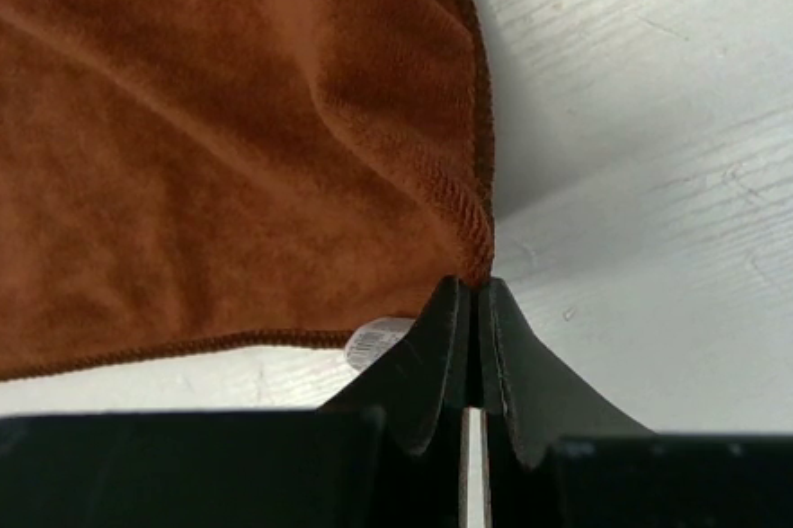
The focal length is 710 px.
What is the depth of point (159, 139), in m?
0.228
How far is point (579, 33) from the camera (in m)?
0.197
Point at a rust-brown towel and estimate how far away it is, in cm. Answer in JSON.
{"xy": [193, 110], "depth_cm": 21.5}
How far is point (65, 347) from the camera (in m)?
0.257
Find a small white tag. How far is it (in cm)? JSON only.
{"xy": [373, 338], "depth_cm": 21.1}
